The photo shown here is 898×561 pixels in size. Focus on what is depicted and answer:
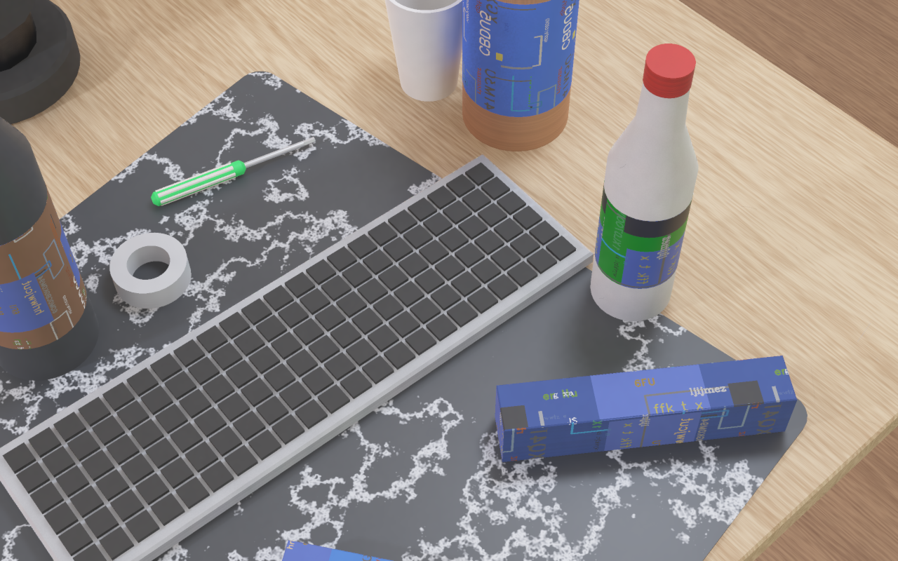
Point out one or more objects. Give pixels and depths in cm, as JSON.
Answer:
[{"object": "keyboard", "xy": [285, 369], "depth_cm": 91.3}, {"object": "bottle", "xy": [647, 193], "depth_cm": 84.5}]

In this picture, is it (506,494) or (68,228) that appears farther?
(68,228)

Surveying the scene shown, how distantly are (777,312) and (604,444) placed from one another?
181 mm

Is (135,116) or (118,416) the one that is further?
(135,116)

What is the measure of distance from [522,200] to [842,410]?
0.281 m

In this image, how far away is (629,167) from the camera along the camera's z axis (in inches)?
33.17

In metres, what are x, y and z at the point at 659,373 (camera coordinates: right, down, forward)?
(0.141, 0.062, 0.879)

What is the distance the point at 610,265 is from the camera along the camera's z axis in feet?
3.015

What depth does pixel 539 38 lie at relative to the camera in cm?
96.5

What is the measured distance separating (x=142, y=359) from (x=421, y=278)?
20.9 cm

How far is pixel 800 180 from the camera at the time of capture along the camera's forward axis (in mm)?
1040

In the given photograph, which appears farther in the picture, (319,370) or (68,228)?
(68,228)

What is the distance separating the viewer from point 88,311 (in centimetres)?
92.7

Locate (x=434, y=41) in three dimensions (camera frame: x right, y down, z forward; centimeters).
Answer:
(-1.1, -18.9, 103.2)

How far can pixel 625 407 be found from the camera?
86.4 centimetres

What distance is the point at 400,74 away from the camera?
42.77 inches

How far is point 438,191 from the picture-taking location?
1.011m

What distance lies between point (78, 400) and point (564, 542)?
345mm
